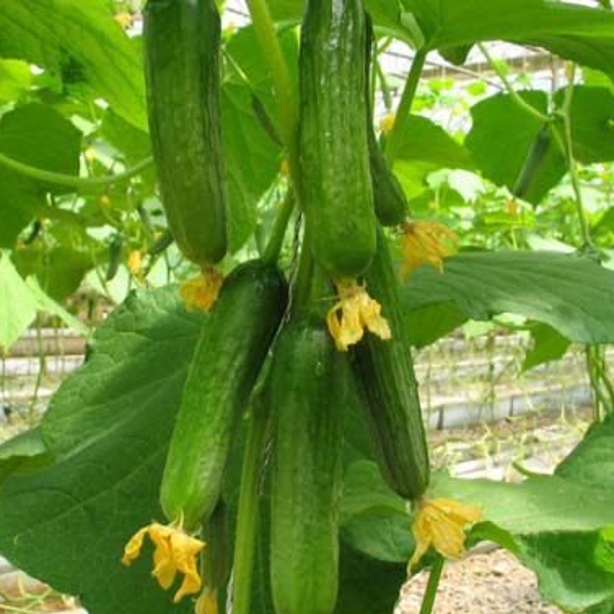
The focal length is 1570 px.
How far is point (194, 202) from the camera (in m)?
0.648
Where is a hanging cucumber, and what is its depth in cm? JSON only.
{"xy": [305, 476], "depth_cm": 64.2}
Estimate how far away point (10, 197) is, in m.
1.134
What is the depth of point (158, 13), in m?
0.662
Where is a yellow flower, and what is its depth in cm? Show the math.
Position in the image: (170, 556)
Edges: (139, 531), (202, 585)
Size in pixels = √((202 − 139)² + (585 − 531)²) = 83 px
Real size ≈ 3.2 cm
Distance = focal length × real size / size in pixels = 1570 × 3.2 / 83 = 60.5 cm
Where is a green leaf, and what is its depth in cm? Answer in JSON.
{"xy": [535, 297], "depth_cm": 85.6}
